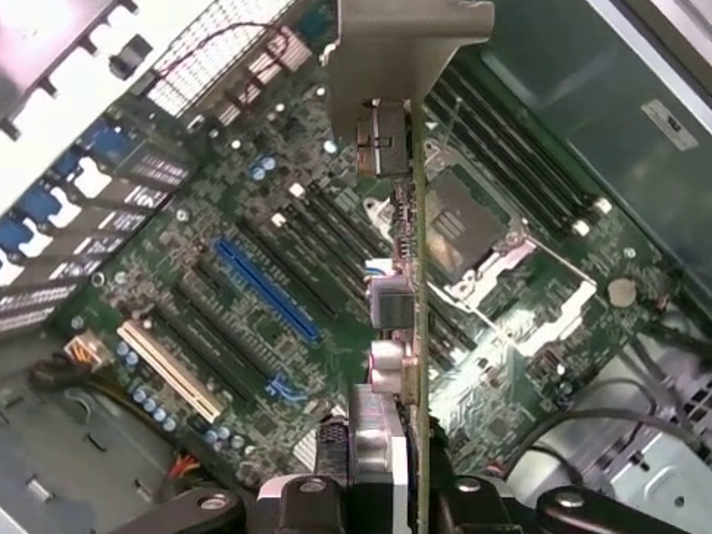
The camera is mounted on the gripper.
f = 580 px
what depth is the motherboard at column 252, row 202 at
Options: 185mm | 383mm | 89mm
383mm
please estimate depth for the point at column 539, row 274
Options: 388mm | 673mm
388mm
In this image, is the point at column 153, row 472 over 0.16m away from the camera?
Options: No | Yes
Yes
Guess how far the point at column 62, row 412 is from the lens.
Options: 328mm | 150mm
328mm
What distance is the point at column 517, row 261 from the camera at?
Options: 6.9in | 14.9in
14.9in
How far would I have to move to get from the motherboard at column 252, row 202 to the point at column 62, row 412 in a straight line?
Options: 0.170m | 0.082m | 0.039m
0.170m
